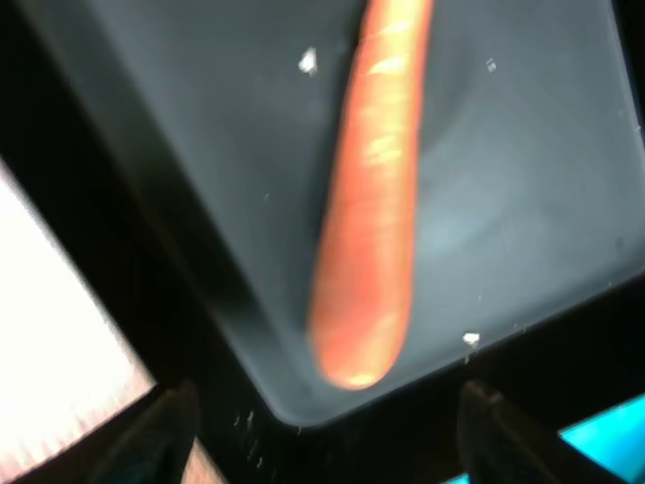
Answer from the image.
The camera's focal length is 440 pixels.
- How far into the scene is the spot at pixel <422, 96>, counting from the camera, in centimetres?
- Depth: 14.3 centimetres.
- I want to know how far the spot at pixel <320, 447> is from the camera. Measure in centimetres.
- Looks like 16.7 centimetres.
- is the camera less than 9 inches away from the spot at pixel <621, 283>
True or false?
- true
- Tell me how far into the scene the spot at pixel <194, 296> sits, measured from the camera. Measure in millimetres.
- Looks like 153 millimetres.
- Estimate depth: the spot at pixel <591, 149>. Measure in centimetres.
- About 15.2 centimetres from the camera.
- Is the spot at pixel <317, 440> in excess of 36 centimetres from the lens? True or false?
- false
